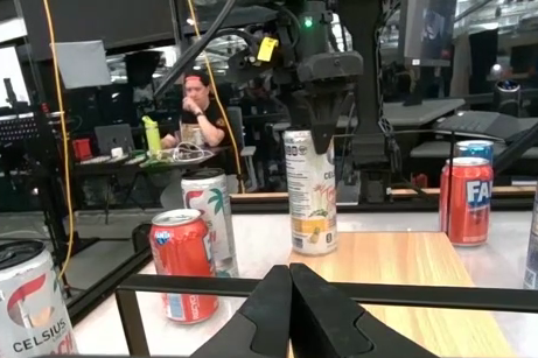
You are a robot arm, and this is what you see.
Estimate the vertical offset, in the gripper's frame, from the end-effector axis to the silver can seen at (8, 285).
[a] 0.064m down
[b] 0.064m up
[a] 0.064m down
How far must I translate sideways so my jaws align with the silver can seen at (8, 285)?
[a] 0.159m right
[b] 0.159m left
[b] 0.159m left
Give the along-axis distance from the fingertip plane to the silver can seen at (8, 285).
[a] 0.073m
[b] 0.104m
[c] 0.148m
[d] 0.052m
[b] 0.104m
